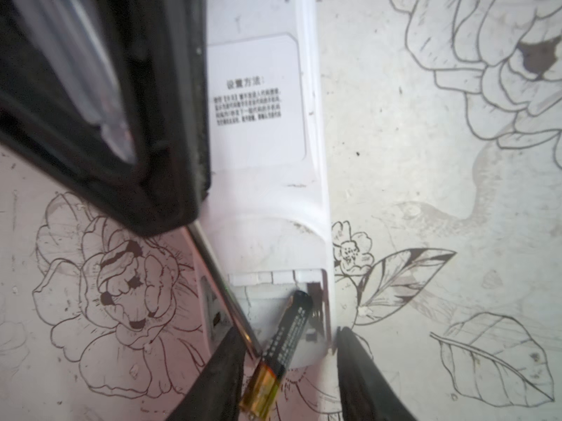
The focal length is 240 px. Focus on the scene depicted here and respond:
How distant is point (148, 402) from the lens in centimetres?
12.5

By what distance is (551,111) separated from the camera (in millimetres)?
91

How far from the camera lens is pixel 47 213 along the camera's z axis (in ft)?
0.391

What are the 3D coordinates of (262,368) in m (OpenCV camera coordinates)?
(-0.006, 0.049, 0.080)

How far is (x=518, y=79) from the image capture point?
3.57 inches

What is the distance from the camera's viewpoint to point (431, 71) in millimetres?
94

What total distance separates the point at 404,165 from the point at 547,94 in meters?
0.061

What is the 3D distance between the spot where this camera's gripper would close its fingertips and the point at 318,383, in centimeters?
3.7

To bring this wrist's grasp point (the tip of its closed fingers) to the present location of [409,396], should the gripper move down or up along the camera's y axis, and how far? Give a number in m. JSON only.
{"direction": "down", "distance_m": 0.032}

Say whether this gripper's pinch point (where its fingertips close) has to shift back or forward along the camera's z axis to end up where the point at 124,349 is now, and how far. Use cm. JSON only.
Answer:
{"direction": "forward", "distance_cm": 2.8}

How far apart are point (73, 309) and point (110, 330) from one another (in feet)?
0.070

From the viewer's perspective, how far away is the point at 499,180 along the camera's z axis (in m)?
0.096

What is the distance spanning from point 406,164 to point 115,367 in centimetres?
16.8

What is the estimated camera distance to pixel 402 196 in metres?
0.100

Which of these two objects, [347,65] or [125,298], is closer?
[347,65]

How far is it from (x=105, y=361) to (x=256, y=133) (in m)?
0.132

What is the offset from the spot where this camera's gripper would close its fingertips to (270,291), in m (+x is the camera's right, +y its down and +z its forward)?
(-0.007, -0.017, 0.006)

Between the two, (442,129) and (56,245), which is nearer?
(442,129)

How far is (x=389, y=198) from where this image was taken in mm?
101

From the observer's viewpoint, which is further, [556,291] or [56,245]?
[56,245]

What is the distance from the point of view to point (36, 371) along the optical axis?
13.0 centimetres

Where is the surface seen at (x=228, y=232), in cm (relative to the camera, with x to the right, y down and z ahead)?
(-2.0, 0.8, 9.2)

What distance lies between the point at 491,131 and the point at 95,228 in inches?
7.14

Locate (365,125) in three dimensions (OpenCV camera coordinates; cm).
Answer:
(3.6, -3.4, 9.9)

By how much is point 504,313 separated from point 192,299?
141mm
